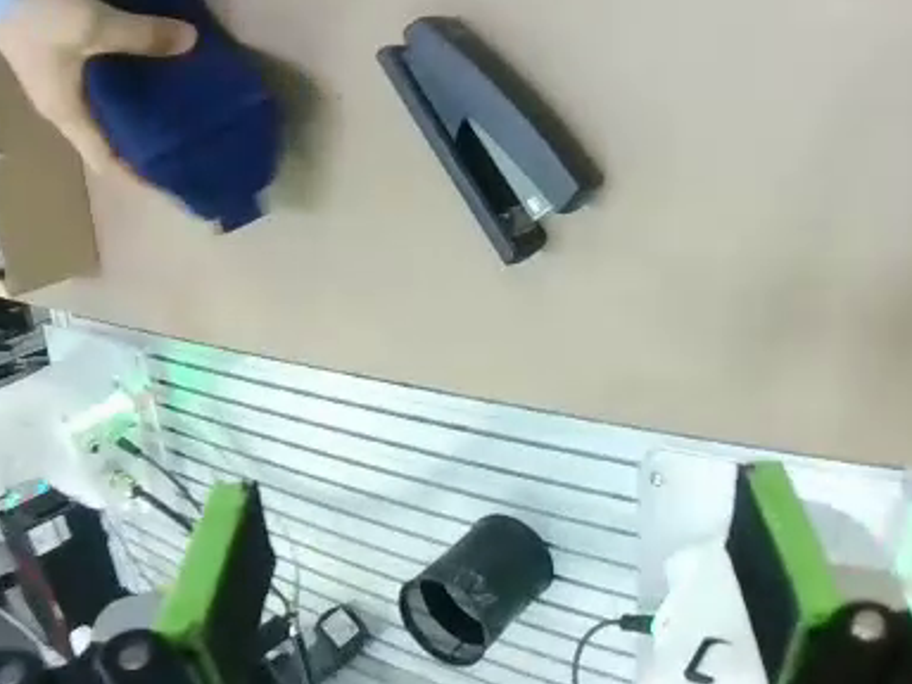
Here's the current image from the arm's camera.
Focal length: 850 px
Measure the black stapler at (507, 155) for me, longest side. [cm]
Roughly 10.6 cm.
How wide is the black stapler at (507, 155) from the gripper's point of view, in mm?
Approximately 51 mm.
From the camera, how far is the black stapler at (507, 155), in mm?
Looks like 373 mm.
